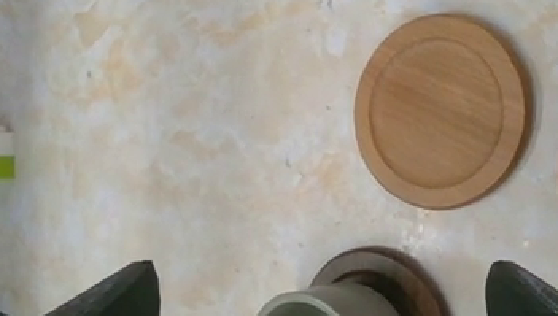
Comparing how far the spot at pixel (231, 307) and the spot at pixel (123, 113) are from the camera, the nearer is the spot at pixel (231, 307).
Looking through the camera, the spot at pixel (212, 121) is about 16.6 inches away.
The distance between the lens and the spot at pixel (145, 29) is 18.1 inches.
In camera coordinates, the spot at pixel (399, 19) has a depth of 13.1 inches.
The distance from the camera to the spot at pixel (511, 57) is 11.4 inches.
